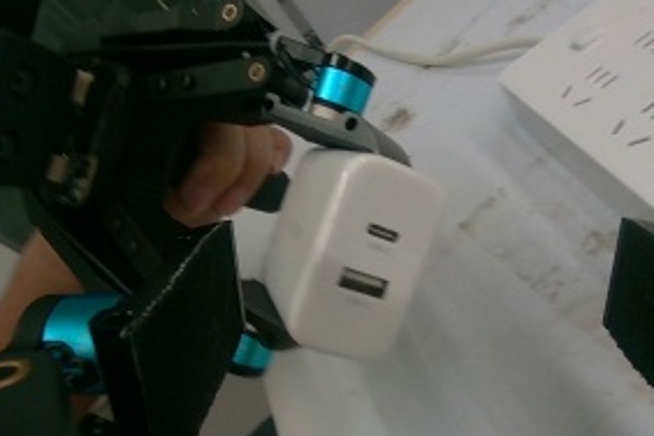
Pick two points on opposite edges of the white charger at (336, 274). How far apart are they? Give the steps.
True size ≈ 5.7 cm
Endpoints: (309, 347), (382, 159)
Size in the image = √((382 − 309)² + (347 − 159)²) = 202 px
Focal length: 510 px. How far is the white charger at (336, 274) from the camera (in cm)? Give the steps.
Distance from the camera = focal length × true size / size in the image = 510 × 5.7 / 202 = 14.4 cm
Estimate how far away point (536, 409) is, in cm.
18.7
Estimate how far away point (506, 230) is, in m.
0.248
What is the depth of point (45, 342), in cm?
7.9
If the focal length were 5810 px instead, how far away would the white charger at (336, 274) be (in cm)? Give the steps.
Distance from the camera = focal length × true size / size in the image = 5810 × 5.7 / 202 = 163.9 cm
